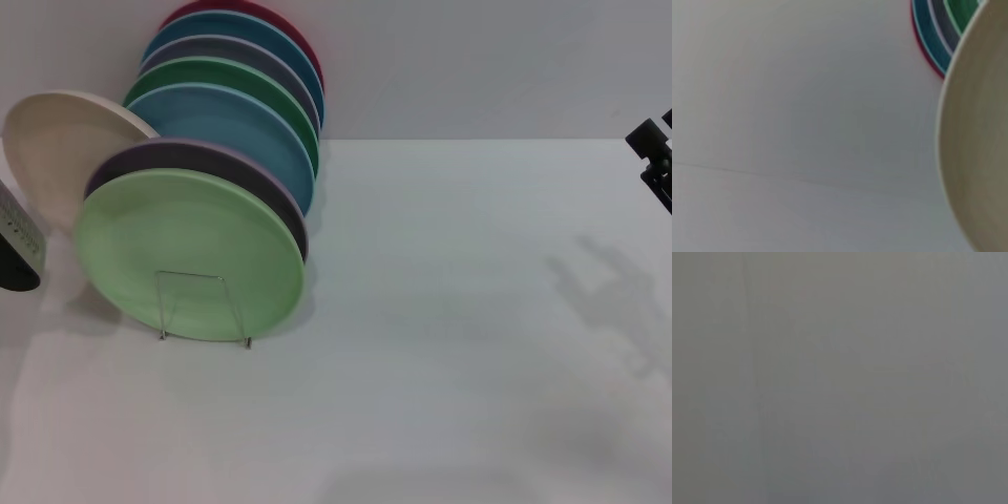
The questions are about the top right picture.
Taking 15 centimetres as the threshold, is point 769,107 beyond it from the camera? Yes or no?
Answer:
yes
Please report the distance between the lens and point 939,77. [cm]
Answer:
The range from the camera to point 939,77 is 32.3 centimetres.
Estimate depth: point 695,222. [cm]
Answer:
The estimated depth of point 695,222 from the camera is 31.6 centimetres.
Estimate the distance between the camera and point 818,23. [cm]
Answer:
The image puts point 818,23 at a depth of 32.8 centimetres.
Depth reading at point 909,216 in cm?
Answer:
Measured from the camera, point 909,216 is 31.6 centimetres away.
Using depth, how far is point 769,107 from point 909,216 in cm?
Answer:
Straight-line distance, point 769,107 to point 909,216: 17.9 centimetres.
